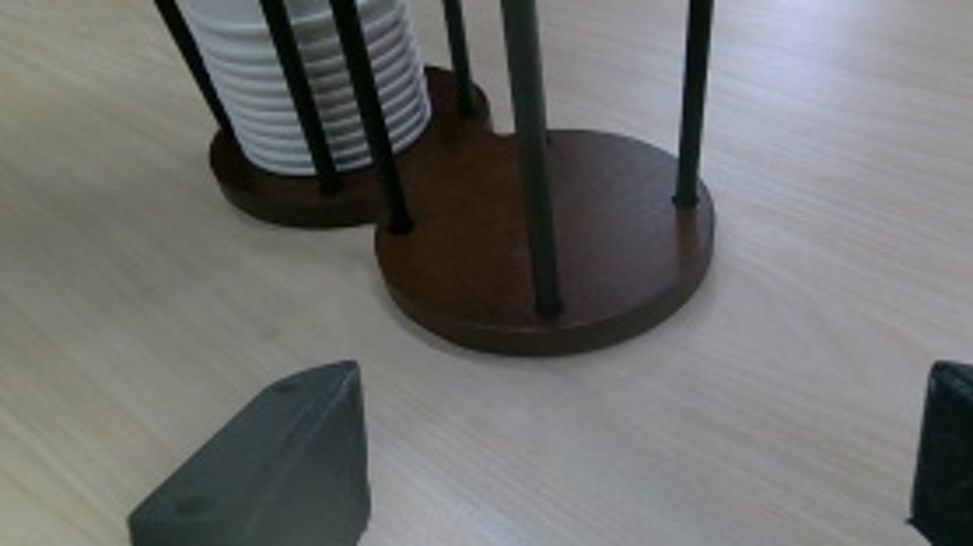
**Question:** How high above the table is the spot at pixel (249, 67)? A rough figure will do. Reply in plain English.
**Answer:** Relative to the table, the height of the spot at pixel (249, 67) is 5 centimeters.

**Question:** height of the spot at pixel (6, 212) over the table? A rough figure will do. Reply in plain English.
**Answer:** Measured up from the table, the spot at pixel (6, 212) is at 0 centimeters.

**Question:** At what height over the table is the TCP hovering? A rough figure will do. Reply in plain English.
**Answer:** To bring its tips level with the table, the hand must descend 6 centimeters.

